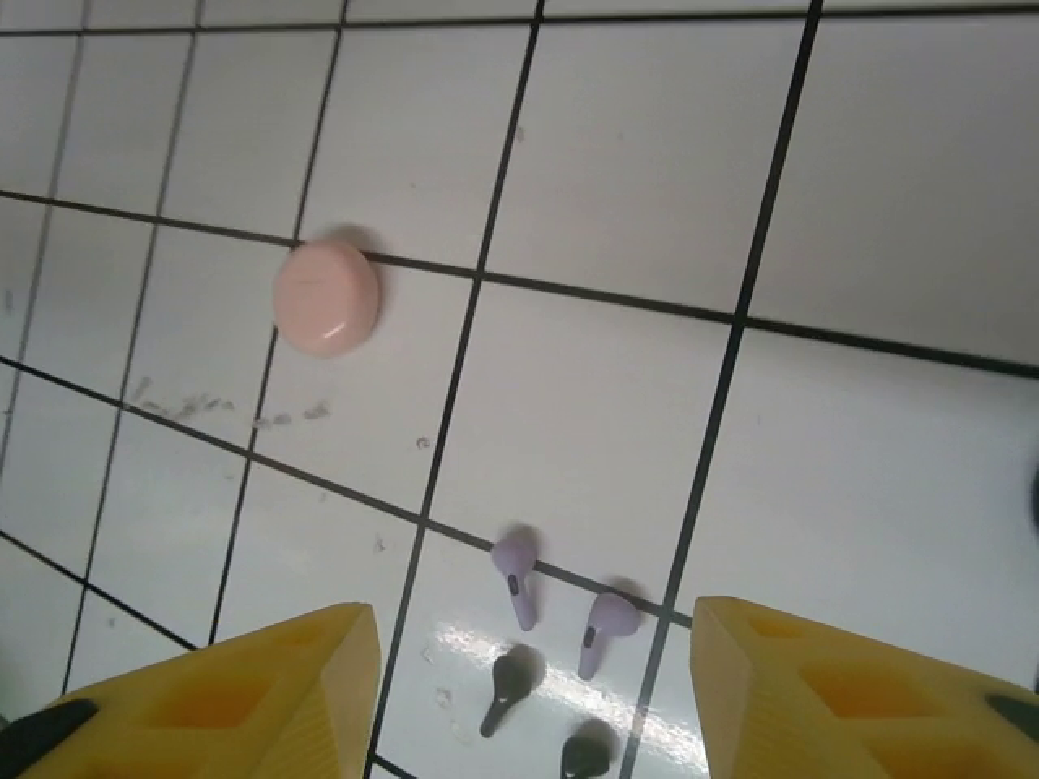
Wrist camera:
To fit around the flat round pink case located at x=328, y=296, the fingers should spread 5 cm.
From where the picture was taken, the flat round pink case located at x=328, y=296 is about 26 cm away.
